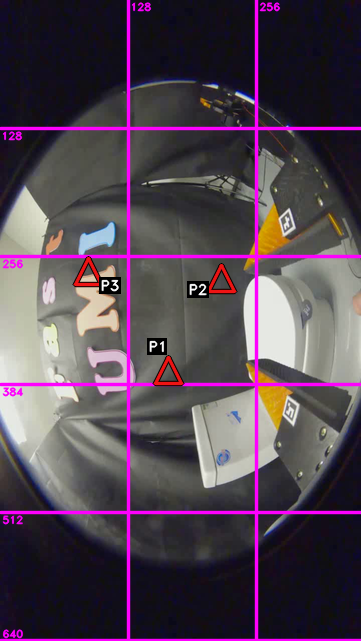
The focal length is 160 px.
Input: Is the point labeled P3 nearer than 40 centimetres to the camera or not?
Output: No
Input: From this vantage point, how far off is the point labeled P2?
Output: 83.4 centimetres
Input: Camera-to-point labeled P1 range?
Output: 86.2 centimetres
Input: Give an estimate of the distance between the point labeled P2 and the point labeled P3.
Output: 86.9 centimetres
